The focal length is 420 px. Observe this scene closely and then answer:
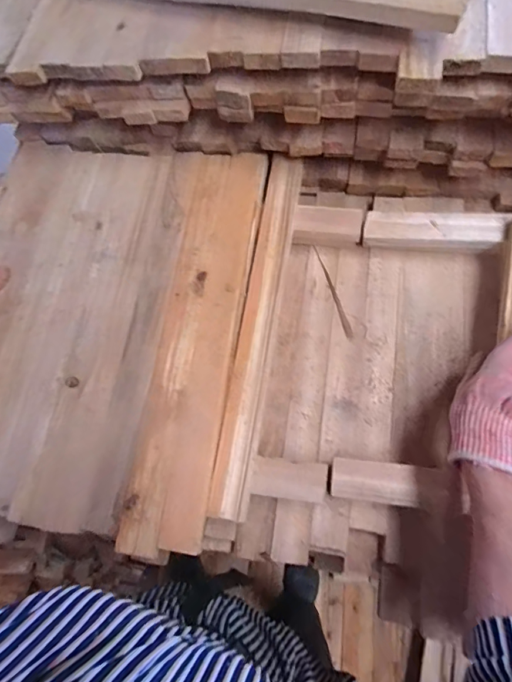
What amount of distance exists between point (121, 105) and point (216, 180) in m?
0.150

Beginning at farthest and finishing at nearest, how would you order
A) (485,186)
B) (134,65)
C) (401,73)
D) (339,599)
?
(339,599)
(485,186)
(134,65)
(401,73)

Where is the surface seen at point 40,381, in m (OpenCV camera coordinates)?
(-0.255, 0.048, 0.497)

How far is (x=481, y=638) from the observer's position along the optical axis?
0.310 meters

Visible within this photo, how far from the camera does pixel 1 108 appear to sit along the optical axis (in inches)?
22.67

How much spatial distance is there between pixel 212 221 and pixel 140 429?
0.278 meters

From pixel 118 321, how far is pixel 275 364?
0.676 ft

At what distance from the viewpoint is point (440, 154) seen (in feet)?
1.818

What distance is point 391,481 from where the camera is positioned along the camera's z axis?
45.1 centimetres

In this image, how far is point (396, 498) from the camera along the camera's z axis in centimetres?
44.3

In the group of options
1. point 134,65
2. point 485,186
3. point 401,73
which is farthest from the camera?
point 485,186

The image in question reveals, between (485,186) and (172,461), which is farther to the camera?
(485,186)

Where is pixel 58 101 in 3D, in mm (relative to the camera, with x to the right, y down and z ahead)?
(-260, -316, 554)

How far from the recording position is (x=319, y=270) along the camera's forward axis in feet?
1.954

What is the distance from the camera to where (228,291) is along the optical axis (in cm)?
51.5

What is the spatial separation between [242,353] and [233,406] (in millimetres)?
63

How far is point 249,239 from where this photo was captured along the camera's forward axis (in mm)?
543

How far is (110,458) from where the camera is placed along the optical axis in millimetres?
454

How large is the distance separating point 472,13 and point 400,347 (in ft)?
1.214

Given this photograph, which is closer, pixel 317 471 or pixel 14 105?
pixel 317 471

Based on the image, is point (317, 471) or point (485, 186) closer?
point (317, 471)

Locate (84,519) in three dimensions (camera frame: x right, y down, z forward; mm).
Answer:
(-177, 185, 435)

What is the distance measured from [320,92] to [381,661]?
136.3 centimetres
